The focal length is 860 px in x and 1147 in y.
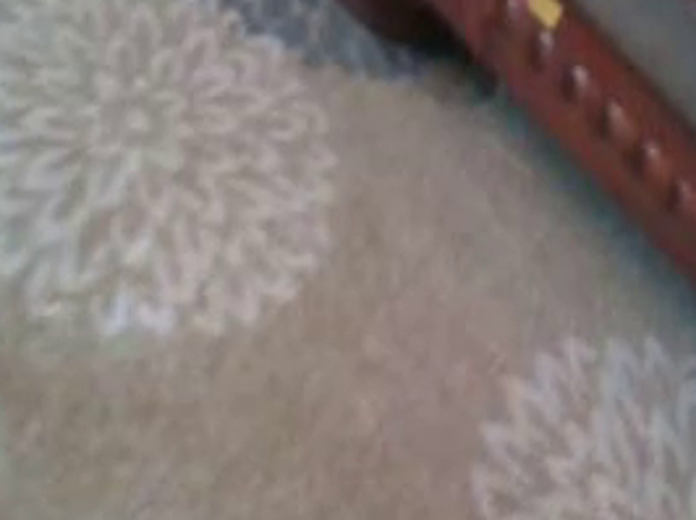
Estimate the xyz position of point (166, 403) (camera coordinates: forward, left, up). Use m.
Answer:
(0.594, 0.119, -0.074)

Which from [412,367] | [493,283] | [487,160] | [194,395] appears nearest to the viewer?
[194,395]

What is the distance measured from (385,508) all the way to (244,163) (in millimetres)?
260

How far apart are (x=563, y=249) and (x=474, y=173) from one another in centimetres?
10.4

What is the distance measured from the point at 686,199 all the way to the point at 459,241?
0.204 metres

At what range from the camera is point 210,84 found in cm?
77.5

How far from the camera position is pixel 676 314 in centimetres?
83.6

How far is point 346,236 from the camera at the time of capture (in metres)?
0.737

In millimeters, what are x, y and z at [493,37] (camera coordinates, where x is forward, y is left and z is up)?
(781, -134, 151)

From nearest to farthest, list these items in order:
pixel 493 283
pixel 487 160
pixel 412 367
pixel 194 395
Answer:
pixel 194 395
pixel 412 367
pixel 493 283
pixel 487 160

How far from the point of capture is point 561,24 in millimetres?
739

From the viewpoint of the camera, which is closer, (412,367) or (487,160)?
(412,367)

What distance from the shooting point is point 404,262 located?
74.3cm

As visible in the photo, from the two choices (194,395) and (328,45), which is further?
(328,45)

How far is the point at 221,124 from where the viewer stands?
2.482ft

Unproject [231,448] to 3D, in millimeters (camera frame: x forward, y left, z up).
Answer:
(592, 77, -97)

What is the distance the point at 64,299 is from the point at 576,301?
0.448 meters

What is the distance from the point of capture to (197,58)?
78.8cm

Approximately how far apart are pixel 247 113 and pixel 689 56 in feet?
1.239

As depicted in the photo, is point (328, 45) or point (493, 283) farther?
point (328, 45)

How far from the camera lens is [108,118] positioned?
71.2cm

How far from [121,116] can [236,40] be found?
0.142 meters

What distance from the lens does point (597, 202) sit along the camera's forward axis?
0.887m
